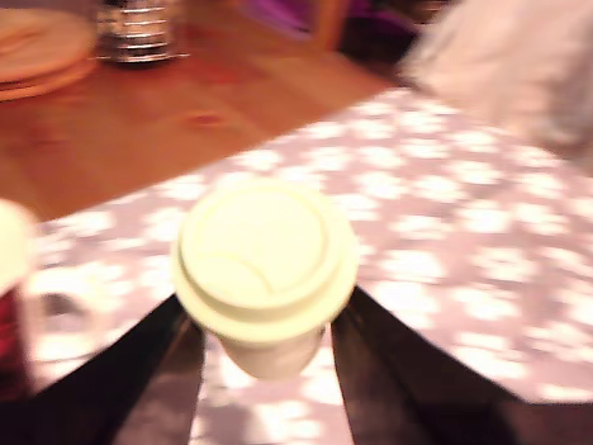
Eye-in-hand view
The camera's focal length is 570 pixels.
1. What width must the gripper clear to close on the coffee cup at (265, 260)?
3.3 cm
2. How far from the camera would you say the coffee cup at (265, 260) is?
10.3 cm
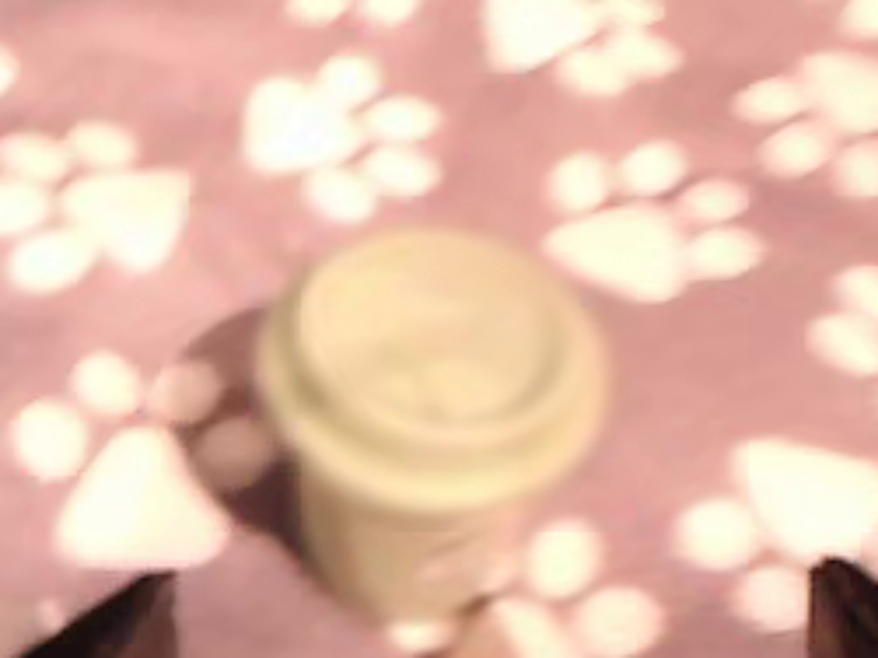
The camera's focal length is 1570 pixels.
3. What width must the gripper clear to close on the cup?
3.3 cm
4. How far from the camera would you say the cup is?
16.0 cm
